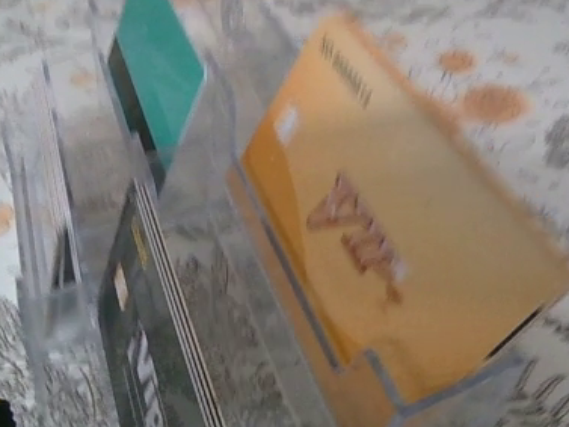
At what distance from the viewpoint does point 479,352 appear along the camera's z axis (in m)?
0.099

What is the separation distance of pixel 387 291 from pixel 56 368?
13.9cm

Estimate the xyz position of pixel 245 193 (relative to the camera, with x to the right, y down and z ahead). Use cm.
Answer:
(-1.0, -0.5, 15.9)

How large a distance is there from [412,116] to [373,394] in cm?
5.5

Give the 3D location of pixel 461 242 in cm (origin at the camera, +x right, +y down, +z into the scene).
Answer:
(3.2, 0.5, 10.6)

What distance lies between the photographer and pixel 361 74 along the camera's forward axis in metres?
0.129

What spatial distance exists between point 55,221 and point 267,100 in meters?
0.079

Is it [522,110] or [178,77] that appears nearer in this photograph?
[178,77]

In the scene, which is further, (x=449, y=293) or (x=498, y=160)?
(x=498, y=160)

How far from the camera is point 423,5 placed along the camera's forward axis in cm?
35.4

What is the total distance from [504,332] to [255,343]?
0.122 m

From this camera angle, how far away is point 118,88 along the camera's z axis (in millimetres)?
216

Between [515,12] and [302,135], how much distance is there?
0.867ft

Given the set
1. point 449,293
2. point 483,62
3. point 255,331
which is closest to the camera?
point 449,293

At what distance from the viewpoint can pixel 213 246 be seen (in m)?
0.218

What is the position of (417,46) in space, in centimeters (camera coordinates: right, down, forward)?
(7.4, -9.4, 32.6)

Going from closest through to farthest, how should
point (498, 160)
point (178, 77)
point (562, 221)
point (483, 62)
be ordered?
point (178, 77) → point (562, 221) → point (498, 160) → point (483, 62)

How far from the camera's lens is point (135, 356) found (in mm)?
152

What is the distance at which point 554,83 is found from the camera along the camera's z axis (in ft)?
0.979

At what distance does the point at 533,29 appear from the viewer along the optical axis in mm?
332

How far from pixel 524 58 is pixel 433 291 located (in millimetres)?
251

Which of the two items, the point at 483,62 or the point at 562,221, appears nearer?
the point at 562,221

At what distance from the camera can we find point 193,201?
0.188m
